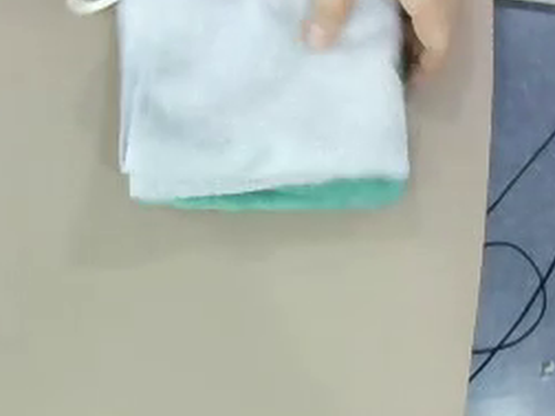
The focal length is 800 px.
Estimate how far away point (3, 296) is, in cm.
55.6
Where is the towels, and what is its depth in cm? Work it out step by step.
Pixel: (234, 104)
Endpoints: (121, 73), (400, 60)
Span in the image = sqrt((400 - 121)^2 + (73 - 60)^2) = 279 px
True span: about 17.2 cm
Depth = focal length * true span / span in the image = 800 * 17.2 / 279 = 49.3 cm
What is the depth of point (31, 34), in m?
0.537
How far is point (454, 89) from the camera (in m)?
0.502
